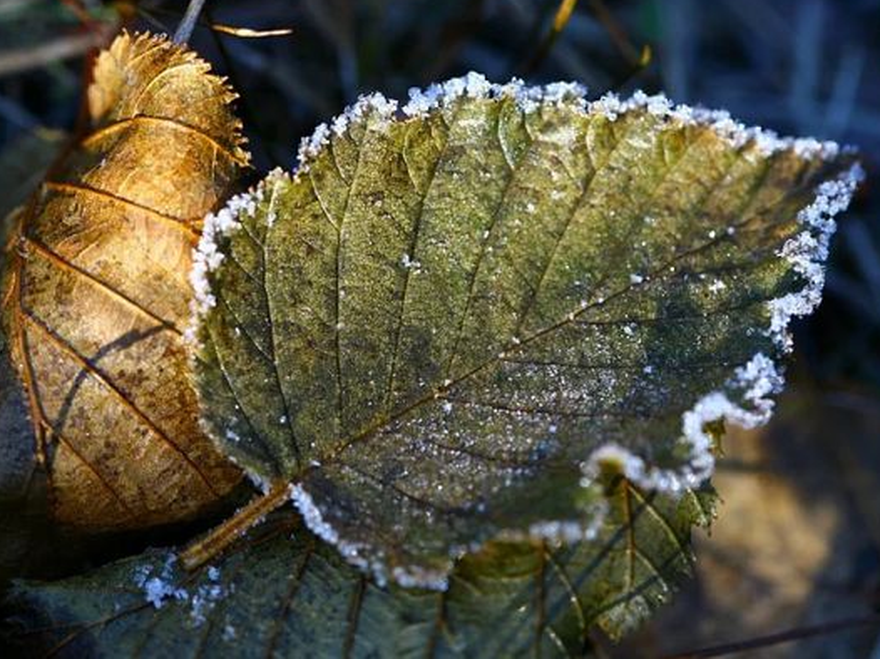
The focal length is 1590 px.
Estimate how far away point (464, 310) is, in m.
0.141
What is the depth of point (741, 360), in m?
0.135
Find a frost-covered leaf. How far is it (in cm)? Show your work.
Location: (370, 614)
Edges: (29, 624), (686, 569)
Span in the image = √((686 - 29)² + (624 - 569)²) = 659 px
Physical span ≈ 5.7 cm
Distance = focal length · physical span / span in the image = 1590 · 5.7 / 659 = 13.8 cm
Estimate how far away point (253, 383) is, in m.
0.140
